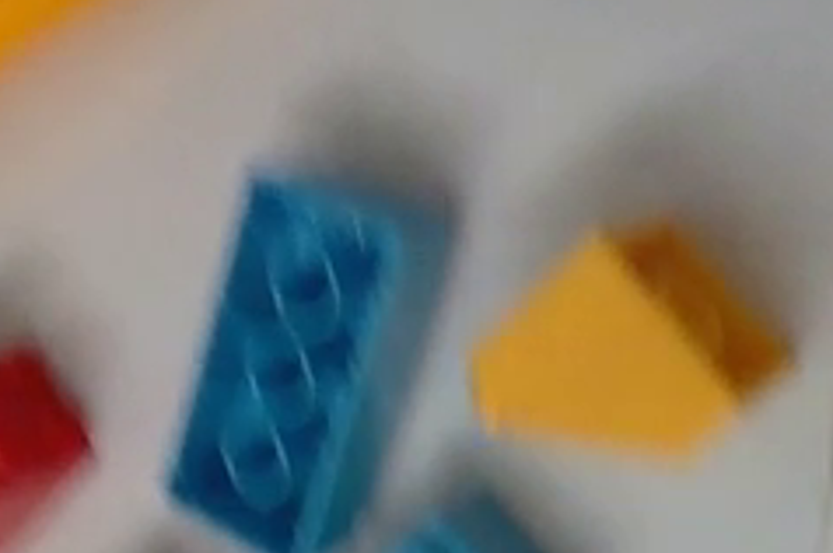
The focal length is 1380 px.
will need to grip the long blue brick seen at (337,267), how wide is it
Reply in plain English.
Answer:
The true width of the long blue brick seen at (337,267) is 3.5 centimeters.
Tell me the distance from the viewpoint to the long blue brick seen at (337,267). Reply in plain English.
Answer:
The z-distance from the camera to the long blue brick seen at (337,267) is 22.5 centimeters.
